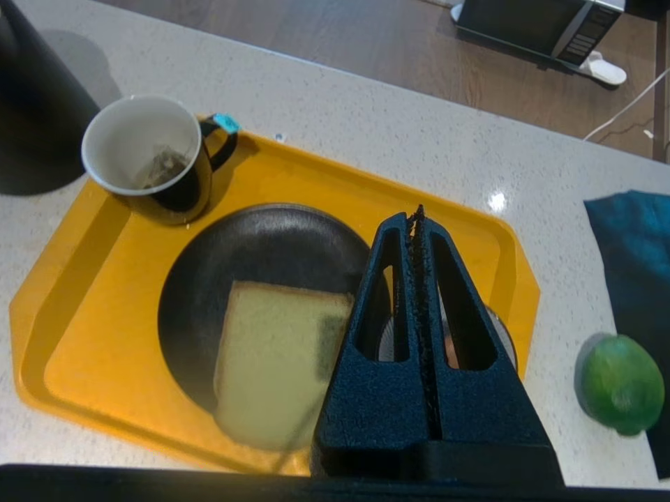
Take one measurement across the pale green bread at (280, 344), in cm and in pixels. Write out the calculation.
Physical size ≈ 12.2 cm
Edges: (258, 448), (293, 288)
Size in the image = √((293 − 258)² + (448 − 288)²) = 164 px
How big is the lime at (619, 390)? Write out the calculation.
Physical size ≈ 6.9 cm
Edges: (600, 421), (645, 350)
Size in the image = √((645 − 600)² + (421 − 350)²) = 84 px
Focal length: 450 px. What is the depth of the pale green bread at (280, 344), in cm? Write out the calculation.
Distance from the camera = focal length × physical size / size in the image = 450 × 12.2 / 164 = 33.5 cm
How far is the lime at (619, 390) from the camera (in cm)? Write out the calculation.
Distance from the camera = focal length × physical size / size in the image = 450 × 6.9 / 84 = 37.0 cm
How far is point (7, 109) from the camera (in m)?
0.34
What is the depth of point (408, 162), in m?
0.44
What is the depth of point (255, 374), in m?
0.34
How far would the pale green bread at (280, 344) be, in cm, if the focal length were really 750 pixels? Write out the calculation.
Distance from the camera = focal length × physical size / size in the image = 750 × 12.2 / 164 = 55.8 cm
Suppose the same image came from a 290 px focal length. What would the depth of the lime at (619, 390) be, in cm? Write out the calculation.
Distance from the camera = focal length × physical size / size in the image = 290 × 6.9 / 84 = 23.8 cm
